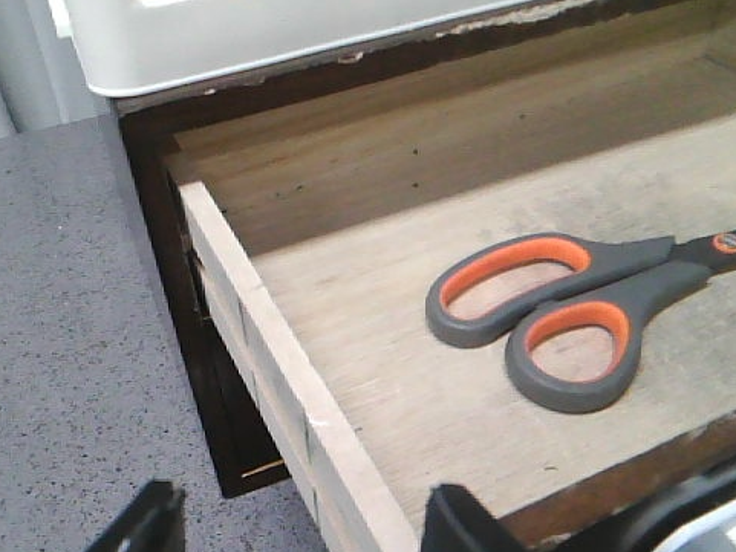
<question>Scanning sideways across the image, starting from which edge, right or left, would the drawer seen at (x=635, y=126) turn up later?</question>
<answer>left</answer>
<question>Which side of the scissors would you tap to send it away from the middle of the picture, left or right?</question>
<answer>left</answer>
<question>Should a centred tool travel towards or away from the left side of the frame to grab the drawer seen at (x=635, y=126)?</question>
<answer>away from</answer>
